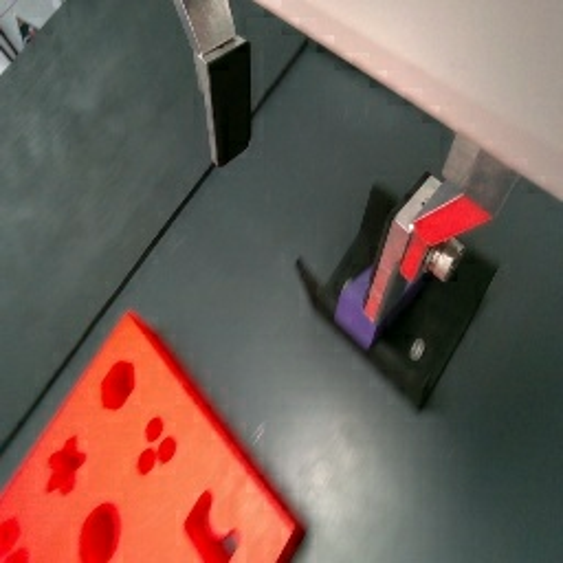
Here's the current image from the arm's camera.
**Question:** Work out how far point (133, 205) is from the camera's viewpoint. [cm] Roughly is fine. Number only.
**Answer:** 42

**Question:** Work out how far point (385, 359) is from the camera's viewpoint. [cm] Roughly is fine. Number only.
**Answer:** 26

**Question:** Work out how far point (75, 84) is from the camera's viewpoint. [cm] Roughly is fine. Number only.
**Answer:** 39

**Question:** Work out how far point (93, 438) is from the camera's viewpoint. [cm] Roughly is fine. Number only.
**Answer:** 32

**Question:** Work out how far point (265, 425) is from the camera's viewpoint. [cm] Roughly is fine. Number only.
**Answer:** 32

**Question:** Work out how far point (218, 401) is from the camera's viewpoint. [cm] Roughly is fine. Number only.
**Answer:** 35

